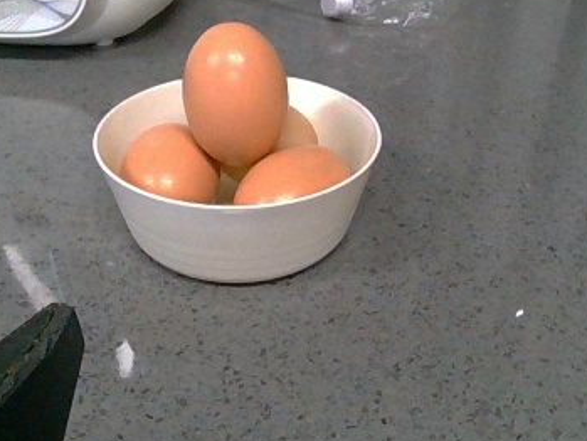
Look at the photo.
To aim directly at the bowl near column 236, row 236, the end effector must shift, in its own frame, down.
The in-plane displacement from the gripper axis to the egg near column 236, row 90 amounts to 2.9 cm to the left and 3.1 cm down.
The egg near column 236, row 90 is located 16.9 cm from the end effector's fingertips.
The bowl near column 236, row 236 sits 14.4 cm from the gripper's fingertips.
